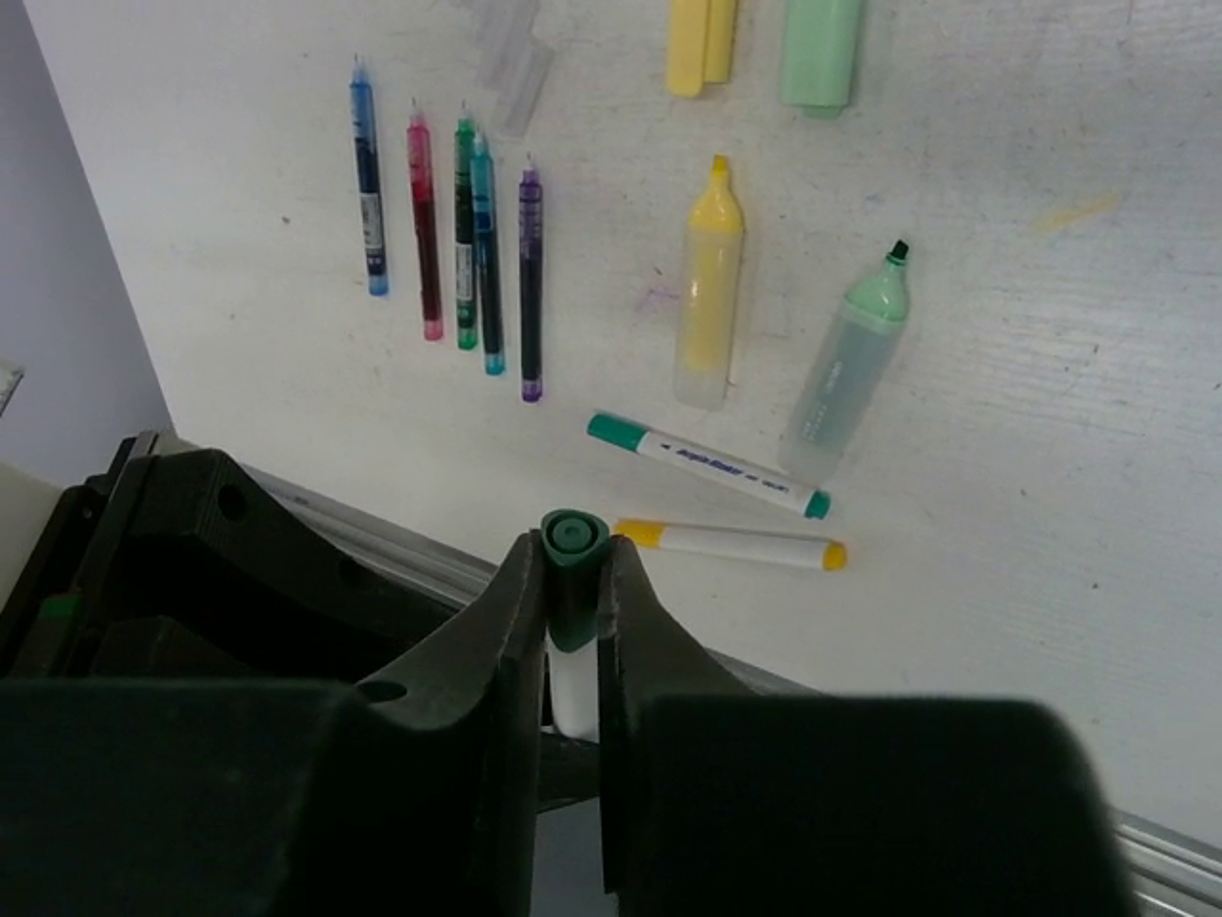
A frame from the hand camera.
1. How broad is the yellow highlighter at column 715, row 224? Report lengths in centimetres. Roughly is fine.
2 centimetres
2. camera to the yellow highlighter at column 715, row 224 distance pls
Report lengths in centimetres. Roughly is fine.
29 centimetres
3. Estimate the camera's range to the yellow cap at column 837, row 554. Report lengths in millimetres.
328 millimetres
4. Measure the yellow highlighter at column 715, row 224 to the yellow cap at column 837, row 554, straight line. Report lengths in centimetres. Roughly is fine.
15 centimetres
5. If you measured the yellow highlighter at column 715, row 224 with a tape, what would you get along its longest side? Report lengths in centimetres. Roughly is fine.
10 centimetres
